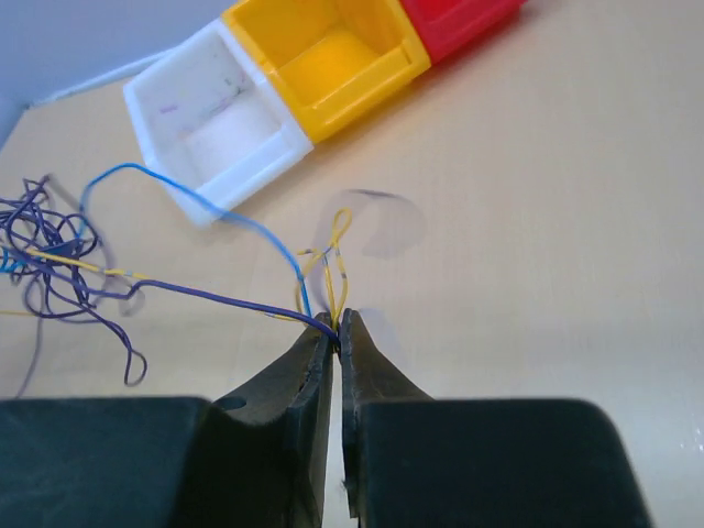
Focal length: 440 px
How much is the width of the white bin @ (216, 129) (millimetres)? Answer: 118 millimetres
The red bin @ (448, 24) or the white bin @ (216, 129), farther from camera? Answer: the white bin
